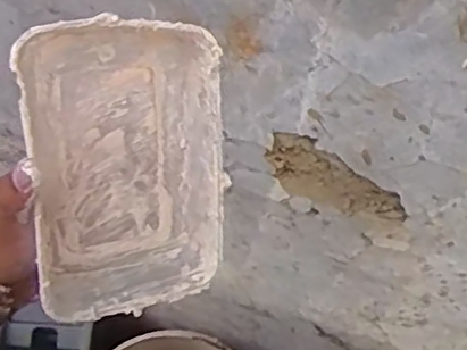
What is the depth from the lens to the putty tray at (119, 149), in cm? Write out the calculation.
Edge pixels: (113, 14), (113, 314)
Physical span parallel to the image plane ≈ 17.9 cm
Span in the image = 314 − 14 = 300 px
Focal length ≈ 680 px
Distance from the camera = focal length × physical span ÷ span in the image = 680 × 17.9 ÷ 300 = 40.6 cm
